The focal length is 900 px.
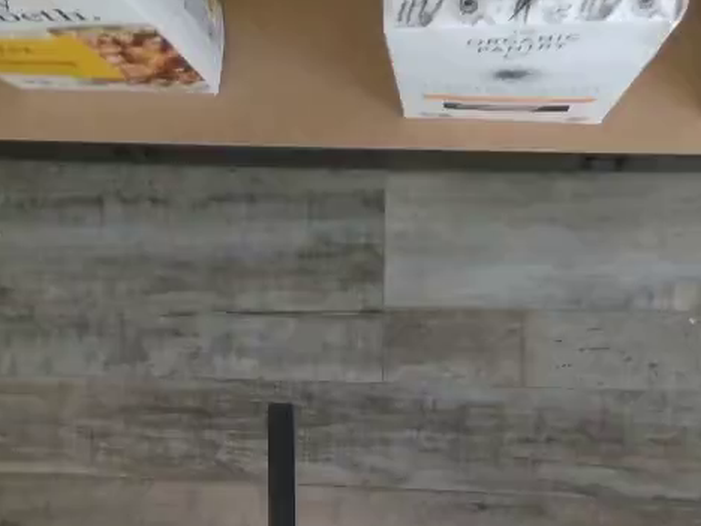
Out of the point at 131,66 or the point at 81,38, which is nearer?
the point at 81,38

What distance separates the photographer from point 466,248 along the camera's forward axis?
24.56 inches

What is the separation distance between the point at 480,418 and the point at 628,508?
11.3cm

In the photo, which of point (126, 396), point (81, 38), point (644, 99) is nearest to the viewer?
point (81, 38)

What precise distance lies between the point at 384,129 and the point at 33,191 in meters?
0.27

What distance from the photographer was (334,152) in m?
0.64

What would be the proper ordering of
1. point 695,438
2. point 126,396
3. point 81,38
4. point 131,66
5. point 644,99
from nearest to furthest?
point 81,38, point 131,66, point 644,99, point 695,438, point 126,396

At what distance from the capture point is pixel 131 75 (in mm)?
527

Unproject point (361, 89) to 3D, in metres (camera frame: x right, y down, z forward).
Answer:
(0.007, -0.109, 0.566)

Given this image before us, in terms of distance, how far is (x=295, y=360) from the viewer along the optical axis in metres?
0.63

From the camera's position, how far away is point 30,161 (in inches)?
26.07

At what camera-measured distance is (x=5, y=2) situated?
0.42 meters

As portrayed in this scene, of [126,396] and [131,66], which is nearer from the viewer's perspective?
[131,66]

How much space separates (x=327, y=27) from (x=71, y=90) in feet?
0.55

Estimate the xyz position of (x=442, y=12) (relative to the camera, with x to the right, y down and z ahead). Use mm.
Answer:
(38, -104, 378)

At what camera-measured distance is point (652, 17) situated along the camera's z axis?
1.214ft

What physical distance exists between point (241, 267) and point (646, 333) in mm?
281

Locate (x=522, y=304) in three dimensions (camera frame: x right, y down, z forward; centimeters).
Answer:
(11.8, 2.9, 61.7)

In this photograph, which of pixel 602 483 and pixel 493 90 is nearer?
pixel 493 90

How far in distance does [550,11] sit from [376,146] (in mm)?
204

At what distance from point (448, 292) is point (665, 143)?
17.2cm

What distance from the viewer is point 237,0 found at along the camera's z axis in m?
0.58

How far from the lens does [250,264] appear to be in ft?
2.10
